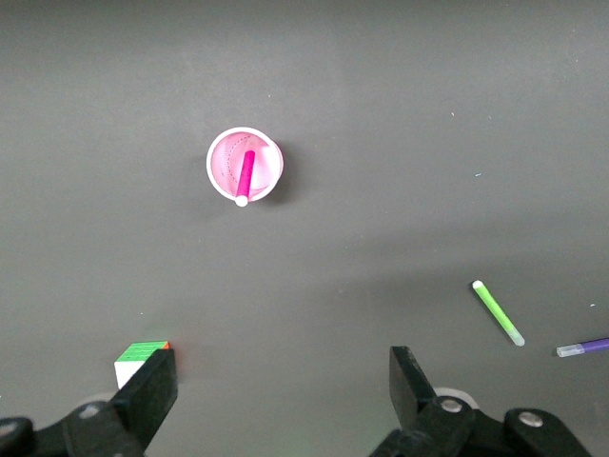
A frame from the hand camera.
the pink cup at pixel column 219, row 166 or the pink marker at pixel column 242, row 199 closer to end-of-arm tool = pink marker
